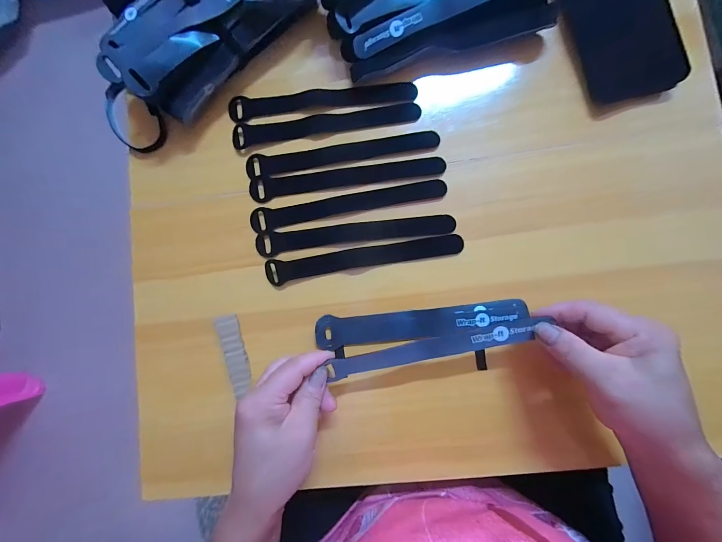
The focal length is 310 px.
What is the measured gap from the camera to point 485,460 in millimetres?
324

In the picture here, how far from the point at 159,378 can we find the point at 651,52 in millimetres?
611

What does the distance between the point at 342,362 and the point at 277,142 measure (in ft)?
0.778

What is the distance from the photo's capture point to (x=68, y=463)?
3.470ft

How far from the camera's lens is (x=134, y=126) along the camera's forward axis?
0.337 m

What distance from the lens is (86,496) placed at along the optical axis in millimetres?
1102

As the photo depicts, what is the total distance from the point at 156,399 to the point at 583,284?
0.674 meters

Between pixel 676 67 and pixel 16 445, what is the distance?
5.404 ft

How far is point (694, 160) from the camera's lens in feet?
1.234

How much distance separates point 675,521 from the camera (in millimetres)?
228

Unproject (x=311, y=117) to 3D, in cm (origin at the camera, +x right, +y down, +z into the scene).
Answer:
(-5.3, -16.4, 33.1)

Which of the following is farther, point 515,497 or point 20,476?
point 20,476

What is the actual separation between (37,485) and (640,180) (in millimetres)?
1743

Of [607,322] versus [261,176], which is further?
[261,176]

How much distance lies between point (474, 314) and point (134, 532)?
5.269ft

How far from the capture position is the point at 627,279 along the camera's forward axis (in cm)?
49.4

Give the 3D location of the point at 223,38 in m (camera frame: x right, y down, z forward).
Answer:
(-0.132, -0.222, 0.296)

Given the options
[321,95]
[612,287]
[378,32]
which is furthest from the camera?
[612,287]

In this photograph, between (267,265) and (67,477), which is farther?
(67,477)

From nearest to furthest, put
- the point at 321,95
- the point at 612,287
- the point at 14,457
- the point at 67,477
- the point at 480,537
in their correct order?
1. the point at 480,537
2. the point at 321,95
3. the point at 612,287
4. the point at 14,457
5. the point at 67,477

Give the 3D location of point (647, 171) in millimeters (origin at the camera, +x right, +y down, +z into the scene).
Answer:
(403, -139, 434)

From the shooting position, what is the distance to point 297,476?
219 mm

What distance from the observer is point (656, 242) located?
1.455 feet
